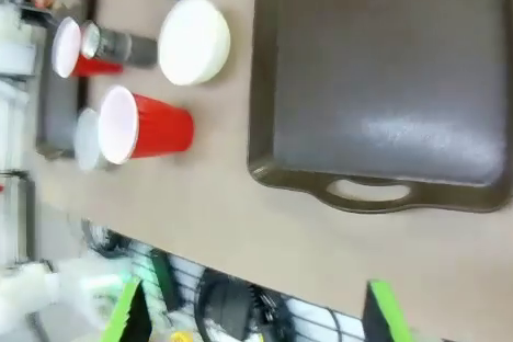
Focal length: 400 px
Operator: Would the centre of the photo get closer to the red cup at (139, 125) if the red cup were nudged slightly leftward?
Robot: no
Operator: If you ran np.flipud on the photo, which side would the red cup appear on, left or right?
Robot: left
